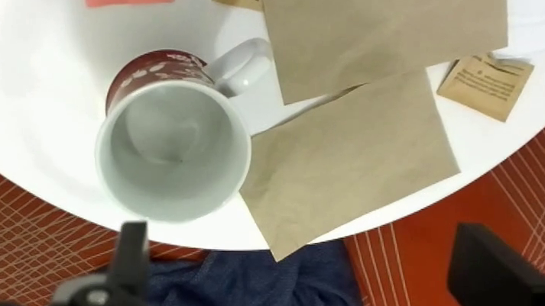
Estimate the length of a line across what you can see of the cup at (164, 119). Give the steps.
Actual size ≈ 9.8 cm
Edges: (106, 106), (251, 139)
Apparent size = √((251 - 106)² + (139 - 106)²) = 149 px
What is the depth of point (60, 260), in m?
0.770
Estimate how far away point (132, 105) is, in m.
0.417
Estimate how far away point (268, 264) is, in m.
0.793
